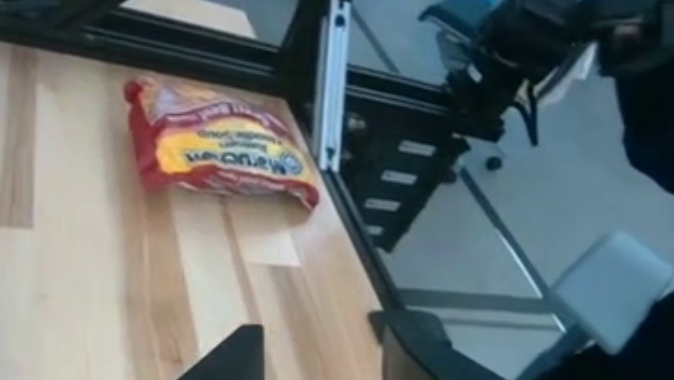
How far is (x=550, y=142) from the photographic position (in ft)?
11.36

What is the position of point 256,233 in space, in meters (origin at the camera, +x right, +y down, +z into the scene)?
(-0.059, 0.032, 0.431)

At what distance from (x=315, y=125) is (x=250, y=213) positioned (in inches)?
5.39

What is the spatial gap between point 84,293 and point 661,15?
1.628 ft

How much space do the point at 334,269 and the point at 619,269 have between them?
1.637 feet

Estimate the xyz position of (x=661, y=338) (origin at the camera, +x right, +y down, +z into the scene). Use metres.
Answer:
(0.387, 0.179, 0.746)

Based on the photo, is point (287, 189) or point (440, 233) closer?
point (287, 189)

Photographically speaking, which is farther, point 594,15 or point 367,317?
point 594,15

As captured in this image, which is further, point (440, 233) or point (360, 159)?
point (440, 233)

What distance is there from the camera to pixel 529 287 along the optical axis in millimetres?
2213

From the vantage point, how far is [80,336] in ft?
0.99

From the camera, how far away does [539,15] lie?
2.114ft

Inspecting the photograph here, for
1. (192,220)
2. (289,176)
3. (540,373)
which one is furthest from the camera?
(540,373)

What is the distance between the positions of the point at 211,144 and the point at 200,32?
0.677 ft

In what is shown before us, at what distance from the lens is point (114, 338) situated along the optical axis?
31.1cm

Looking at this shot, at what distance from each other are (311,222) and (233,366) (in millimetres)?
387

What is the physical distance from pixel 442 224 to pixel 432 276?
1.118 feet

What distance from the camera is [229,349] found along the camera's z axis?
90 millimetres

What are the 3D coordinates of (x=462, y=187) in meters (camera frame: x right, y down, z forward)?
(0.521, -0.006, 2.620)

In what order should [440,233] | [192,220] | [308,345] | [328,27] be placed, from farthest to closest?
[440,233] → [328,27] → [192,220] → [308,345]

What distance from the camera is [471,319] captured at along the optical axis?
1929mm

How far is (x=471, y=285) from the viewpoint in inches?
81.53

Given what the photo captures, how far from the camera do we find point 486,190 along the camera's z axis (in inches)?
105.28
